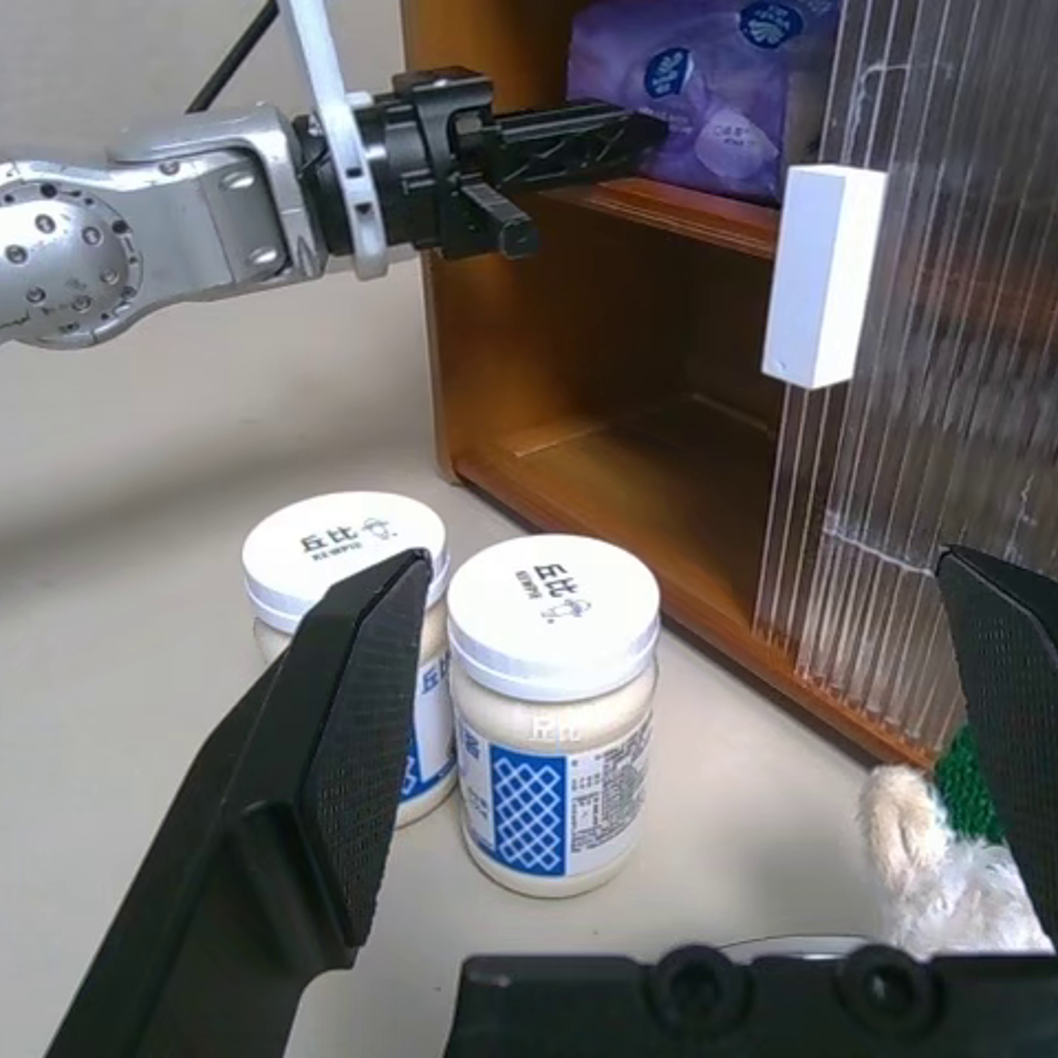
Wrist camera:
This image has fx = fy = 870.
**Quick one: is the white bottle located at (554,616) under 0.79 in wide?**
No

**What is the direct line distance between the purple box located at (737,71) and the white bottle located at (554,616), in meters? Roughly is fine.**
0.20

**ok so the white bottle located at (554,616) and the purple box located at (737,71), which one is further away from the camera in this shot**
purple box

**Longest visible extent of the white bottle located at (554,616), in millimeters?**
98

